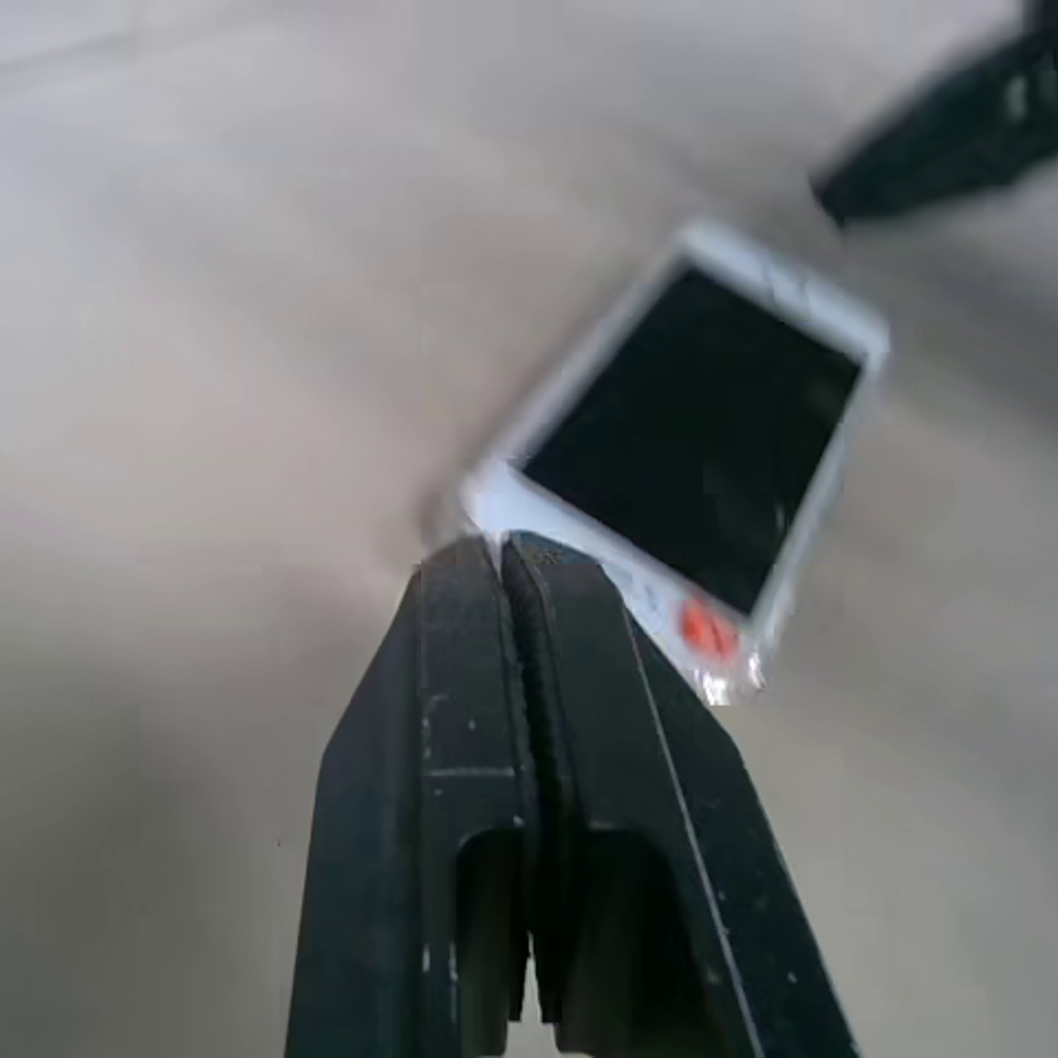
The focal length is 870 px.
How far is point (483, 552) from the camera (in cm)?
8.4
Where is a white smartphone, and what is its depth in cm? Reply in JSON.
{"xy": [732, 318], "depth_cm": 20.0}
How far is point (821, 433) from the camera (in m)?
0.18
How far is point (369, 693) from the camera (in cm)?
6.9
